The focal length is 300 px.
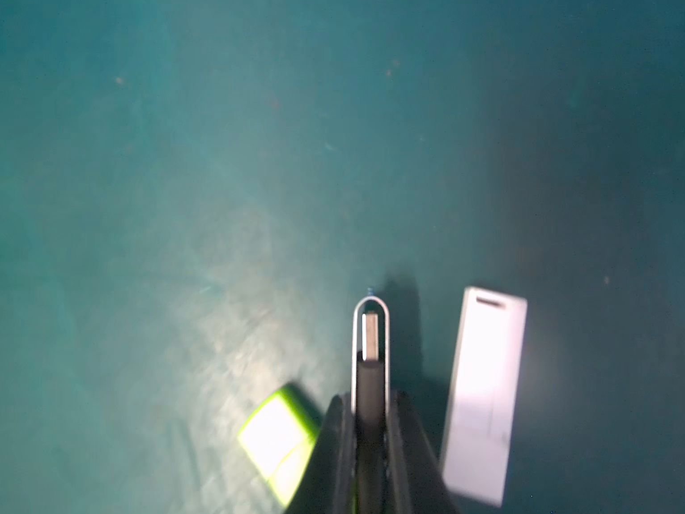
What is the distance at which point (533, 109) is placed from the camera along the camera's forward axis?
10.8cm

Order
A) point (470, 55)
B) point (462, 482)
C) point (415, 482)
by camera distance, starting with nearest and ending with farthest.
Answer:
point (415, 482), point (462, 482), point (470, 55)

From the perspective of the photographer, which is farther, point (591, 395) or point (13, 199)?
point (13, 199)

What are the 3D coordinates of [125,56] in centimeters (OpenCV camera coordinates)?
(-9.5, -8.3, 13.4)

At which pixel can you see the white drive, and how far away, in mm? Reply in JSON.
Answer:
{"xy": [483, 398], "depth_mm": 95}

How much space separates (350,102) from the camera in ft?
0.387

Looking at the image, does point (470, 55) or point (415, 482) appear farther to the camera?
point (470, 55)

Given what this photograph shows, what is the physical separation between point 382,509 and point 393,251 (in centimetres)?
7.0

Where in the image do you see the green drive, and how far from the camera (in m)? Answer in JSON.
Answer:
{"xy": [276, 436], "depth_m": 0.099}

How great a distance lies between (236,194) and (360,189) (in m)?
0.049

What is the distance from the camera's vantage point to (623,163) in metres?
0.102

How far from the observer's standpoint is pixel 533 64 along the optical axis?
111 mm

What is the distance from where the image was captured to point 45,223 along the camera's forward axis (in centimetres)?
12.7

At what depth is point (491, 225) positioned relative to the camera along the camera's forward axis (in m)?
0.105

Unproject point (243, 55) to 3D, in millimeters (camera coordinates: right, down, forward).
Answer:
(-42, -80, 127)

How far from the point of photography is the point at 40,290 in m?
0.123

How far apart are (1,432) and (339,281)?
0.439 ft

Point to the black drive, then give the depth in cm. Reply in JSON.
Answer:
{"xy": [369, 380], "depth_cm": 8.3}

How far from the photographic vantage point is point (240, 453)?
0.106 metres

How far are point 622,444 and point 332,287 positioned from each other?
103 mm
